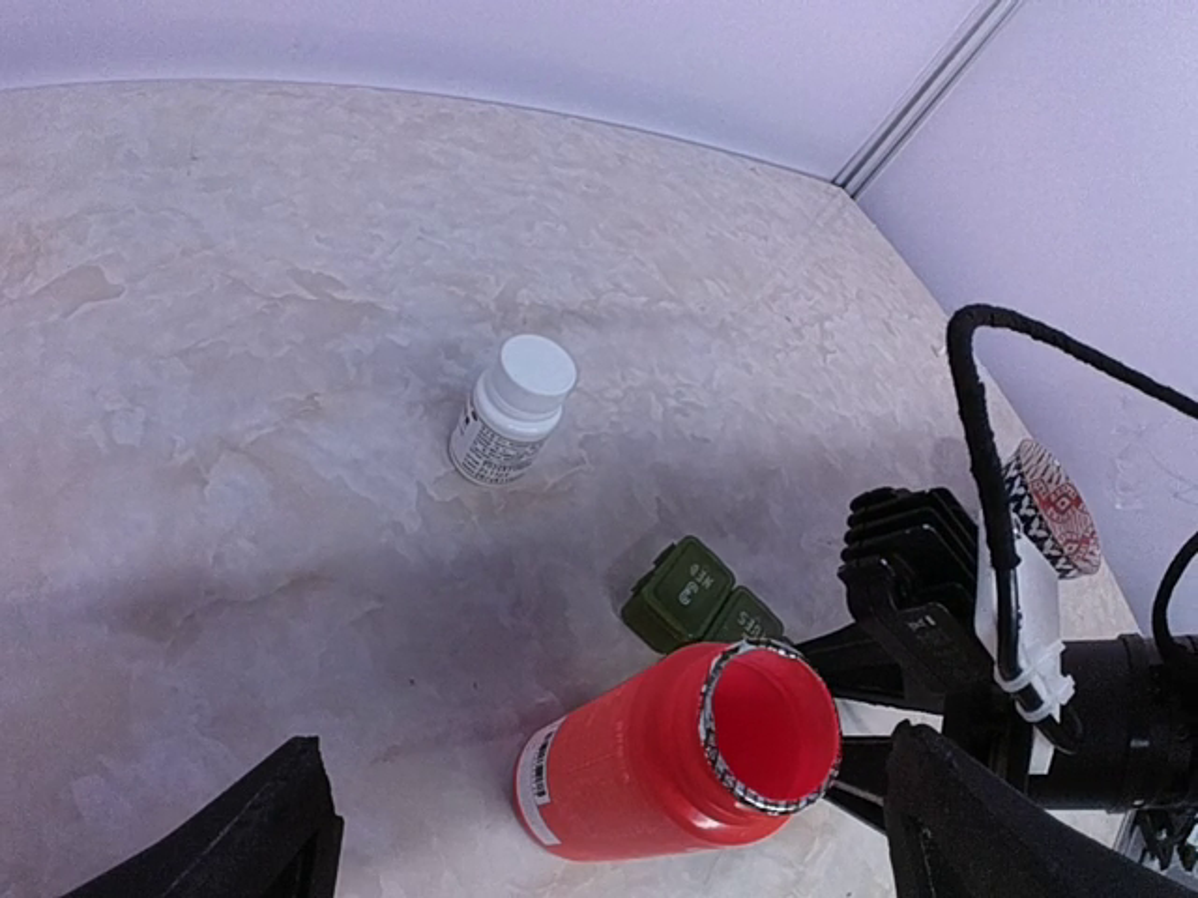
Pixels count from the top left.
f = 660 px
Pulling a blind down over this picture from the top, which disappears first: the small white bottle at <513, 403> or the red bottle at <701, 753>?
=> the small white bottle
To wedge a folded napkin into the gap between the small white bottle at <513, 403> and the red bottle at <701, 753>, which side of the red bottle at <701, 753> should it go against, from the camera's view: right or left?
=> left
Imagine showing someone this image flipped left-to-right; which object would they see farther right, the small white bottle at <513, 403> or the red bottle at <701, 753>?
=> the small white bottle
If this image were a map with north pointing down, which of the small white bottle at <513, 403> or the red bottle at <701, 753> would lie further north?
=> the red bottle
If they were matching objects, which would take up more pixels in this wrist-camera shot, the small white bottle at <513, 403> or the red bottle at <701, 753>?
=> the red bottle
